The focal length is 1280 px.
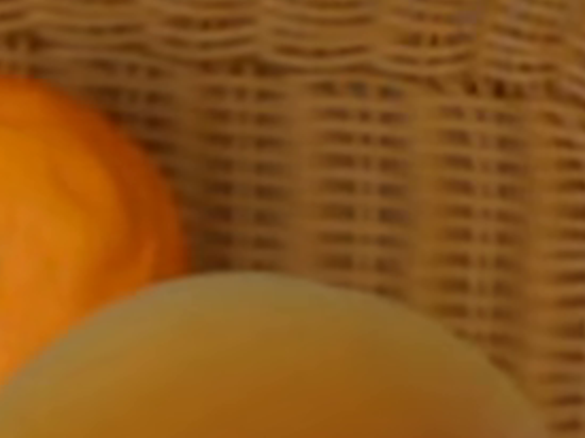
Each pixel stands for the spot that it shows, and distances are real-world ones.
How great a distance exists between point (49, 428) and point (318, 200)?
0.185 metres

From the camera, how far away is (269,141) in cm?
28.2

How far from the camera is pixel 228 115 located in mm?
277

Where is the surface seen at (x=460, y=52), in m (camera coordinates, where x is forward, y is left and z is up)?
(0.280, -0.036, 0.036)

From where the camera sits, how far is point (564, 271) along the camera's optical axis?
0.284 meters

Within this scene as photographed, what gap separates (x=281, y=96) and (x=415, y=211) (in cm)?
3.9

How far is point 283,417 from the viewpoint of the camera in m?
0.096

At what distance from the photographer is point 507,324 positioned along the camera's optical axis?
0.927 feet

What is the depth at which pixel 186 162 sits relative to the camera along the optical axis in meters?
0.273

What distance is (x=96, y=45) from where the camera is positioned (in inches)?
10.71

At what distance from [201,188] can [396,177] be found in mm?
44

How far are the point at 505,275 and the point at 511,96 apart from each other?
4.0cm

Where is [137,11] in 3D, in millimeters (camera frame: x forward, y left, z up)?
(265, 32, 43)

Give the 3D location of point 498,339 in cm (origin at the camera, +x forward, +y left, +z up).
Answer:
(27.6, -4.4, -2.6)

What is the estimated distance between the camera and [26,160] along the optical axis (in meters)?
0.210

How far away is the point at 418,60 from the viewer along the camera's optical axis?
0.279 m

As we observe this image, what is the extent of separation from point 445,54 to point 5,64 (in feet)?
0.309
